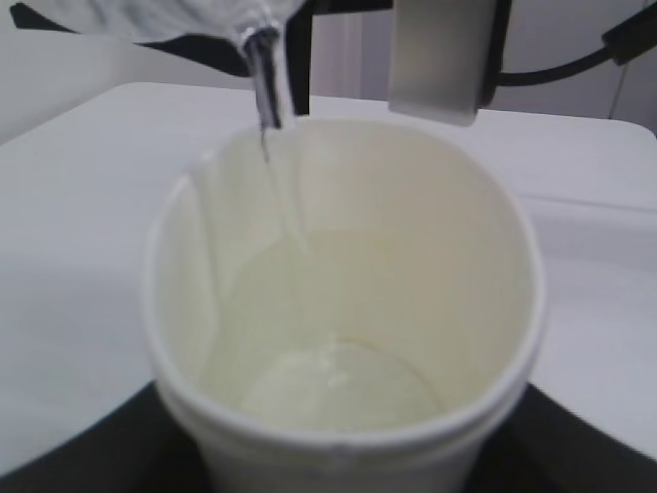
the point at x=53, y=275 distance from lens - 30.3 cm
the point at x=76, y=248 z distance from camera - 32.7 cm
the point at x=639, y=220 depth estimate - 35.2 cm
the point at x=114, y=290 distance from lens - 29.2 cm
